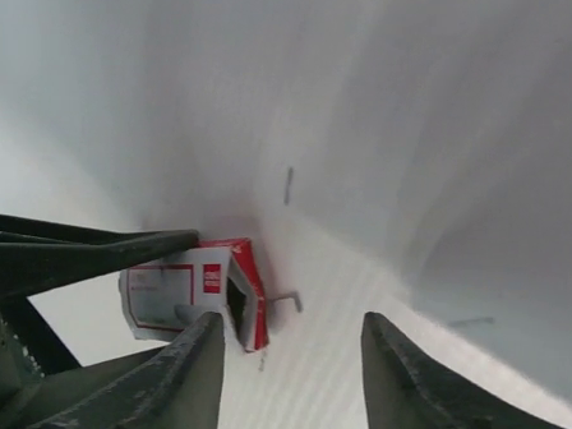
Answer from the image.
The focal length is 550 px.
With respect to the gripper tips, the lateral displacement of the box near (201, 281) is 3.2 centimeters to the left.
The approach depth from the fingertips to the box near (201, 281) is about 3.4 centimeters.
